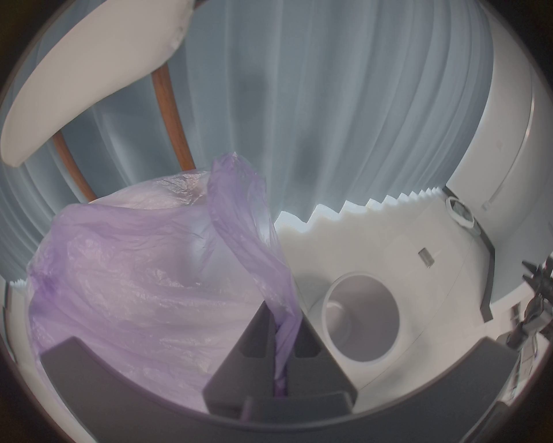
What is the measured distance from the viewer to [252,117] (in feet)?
1.049

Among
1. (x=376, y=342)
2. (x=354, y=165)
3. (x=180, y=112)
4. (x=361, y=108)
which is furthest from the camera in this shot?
(x=354, y=165)

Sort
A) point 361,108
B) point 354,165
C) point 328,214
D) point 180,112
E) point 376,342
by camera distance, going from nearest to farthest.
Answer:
point 180,112 < point 376,342 < point 361,108 < point 354,165 < point 328,214

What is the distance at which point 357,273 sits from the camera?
1.153 ft

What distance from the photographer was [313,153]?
449 mm

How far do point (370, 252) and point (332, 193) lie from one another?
349mm

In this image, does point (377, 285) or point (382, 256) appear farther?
point (382, 256)

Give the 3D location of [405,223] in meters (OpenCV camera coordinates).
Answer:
(0.845, 0.012, 0.790)

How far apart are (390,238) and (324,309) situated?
2.261ft

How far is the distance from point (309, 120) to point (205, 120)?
0.282m

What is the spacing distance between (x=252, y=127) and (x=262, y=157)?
0.083m

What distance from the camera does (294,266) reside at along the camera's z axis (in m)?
0.597

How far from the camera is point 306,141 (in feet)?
1.407

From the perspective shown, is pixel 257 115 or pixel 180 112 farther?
pixel 257 115

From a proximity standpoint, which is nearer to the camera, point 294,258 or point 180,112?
point 180,112

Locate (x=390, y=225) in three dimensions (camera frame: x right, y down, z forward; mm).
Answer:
(697, 20, 772)

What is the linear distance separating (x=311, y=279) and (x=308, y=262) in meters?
0.076

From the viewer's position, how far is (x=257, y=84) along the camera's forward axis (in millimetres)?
254

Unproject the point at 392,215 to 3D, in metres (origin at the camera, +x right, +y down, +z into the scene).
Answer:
(0.768, -0.045, 0.830)

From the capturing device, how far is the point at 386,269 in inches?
23.39

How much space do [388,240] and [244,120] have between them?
2.871ft

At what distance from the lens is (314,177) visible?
0.517m

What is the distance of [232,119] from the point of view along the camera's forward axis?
0.330 m
